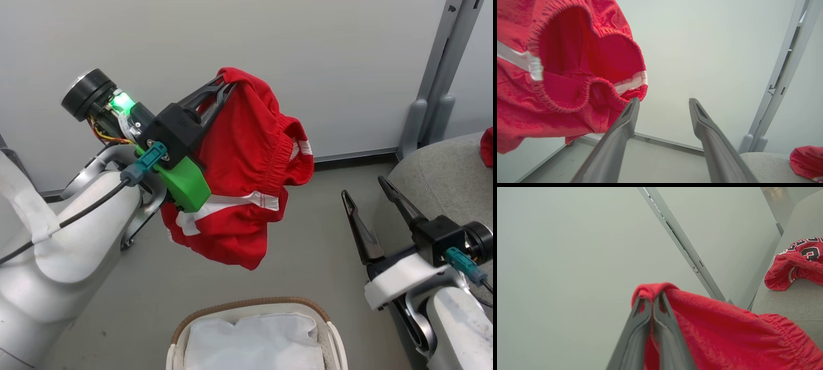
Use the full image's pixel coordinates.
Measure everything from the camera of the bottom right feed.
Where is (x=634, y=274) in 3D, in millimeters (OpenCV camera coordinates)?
(-94, -17, 613)

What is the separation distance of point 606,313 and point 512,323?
0.819ft

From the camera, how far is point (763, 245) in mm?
1207

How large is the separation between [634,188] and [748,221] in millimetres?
831

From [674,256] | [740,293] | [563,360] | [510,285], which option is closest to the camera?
[510,285]

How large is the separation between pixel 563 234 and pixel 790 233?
1.004m

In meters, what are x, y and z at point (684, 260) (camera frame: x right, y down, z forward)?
(0.110, -0.084, 0.769)

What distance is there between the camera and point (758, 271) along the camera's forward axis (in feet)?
3.725

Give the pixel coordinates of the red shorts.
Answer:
(735, 349)

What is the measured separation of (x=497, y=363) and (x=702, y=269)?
823 millimetres

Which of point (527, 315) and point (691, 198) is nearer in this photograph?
point (527, 315)

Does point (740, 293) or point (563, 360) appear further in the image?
point (740, 293)

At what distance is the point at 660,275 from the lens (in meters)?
0.685

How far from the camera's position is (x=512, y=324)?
382 millimetres

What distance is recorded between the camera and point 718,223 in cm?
93.8

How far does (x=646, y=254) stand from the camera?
65.4 centimetres

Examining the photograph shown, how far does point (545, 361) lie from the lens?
416mm

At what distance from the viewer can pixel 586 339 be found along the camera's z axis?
488 millimetres
